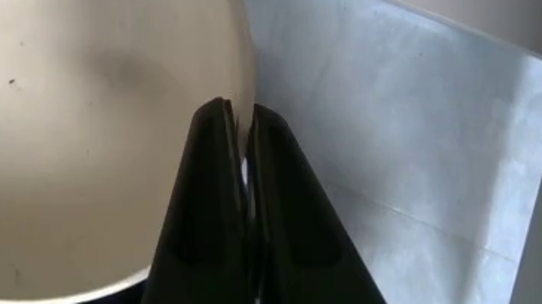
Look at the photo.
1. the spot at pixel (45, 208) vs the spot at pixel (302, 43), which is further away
The spot at pixel (302, 43)
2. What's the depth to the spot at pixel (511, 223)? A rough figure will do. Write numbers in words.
Twenty-nine inches
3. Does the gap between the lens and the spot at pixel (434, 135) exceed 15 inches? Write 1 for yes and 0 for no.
1
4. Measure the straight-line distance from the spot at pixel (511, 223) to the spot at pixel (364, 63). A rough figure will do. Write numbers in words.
Twelve inches
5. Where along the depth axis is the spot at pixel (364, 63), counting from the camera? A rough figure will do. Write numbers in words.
Twenty-eight inches
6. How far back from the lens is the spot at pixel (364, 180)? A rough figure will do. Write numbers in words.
Twenty-nine inches
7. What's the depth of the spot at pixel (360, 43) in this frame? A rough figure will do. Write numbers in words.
Twenty-eight inches
